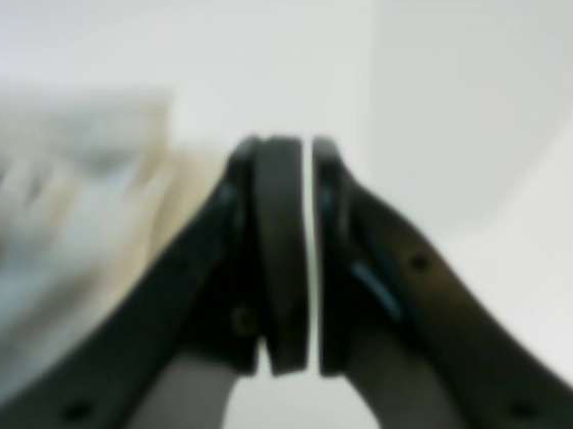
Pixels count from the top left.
**Question:** From this vantage point, how far off is pixel 287,115 in meters? Reply in plain English.
**Answer:** I'd estimate 0.258 m.

**Question:** How far from the camera would you say pixel 482,328 is in meters? Reply in plain English.
**Answer:** 0.069 m or so.

**Question:** When you look at this picture and think about how far things are from the camera, which would you say is nearer, pixel 462,52 or pixel 560,247? Reply in plain English.
**Answer:** Should be pixel 560,247.

**Question:** At what distance from the camera does pixel 359,174 appear in meters? Reply in plain English.
**Answer:** Looks like 0.249 m.

**Question:** How far from the camera would you say pixel 357,175 is in meters? Reply in plain English.
**Answer:** It's about 0.249 m away.

